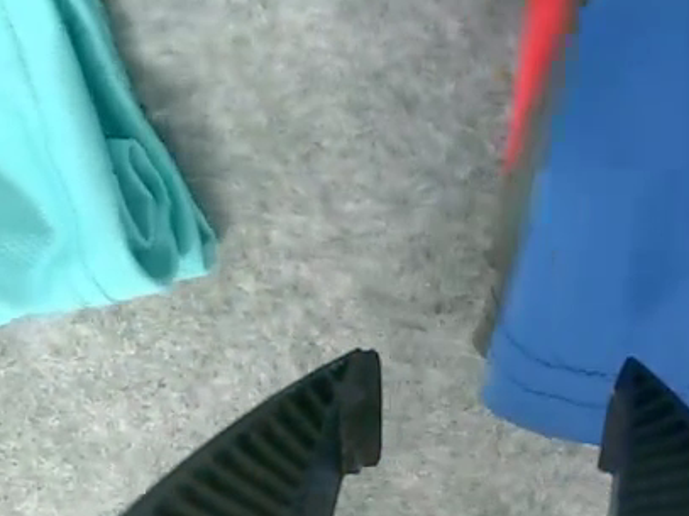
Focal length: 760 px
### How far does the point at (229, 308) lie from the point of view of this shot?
The camera depth at the point at (229, 308) is 0.210 meters.

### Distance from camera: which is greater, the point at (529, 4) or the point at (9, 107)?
Comparing how far the point at (529, 4) and the point at (9, 107) are from the camera, the farther is the point at (9, 107).

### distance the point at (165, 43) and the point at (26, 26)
The estimated distance from the point at (26, 26) to the point at (165, 43) is 0.029 meters.

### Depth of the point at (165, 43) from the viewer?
Judging by eye, the point at (165, 43) is 0.178 meters from the camera.

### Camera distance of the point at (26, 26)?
Judging by eye, the point at (26, 26) is 0.175 meters from the camera.

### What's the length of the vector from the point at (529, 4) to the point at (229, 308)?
Straight-line distance, the point at (529, 4) to the point at (229, 308): 0.110 meters.

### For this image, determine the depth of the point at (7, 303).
From the lens, the point at (7, 303) is about 0.203 meters away.

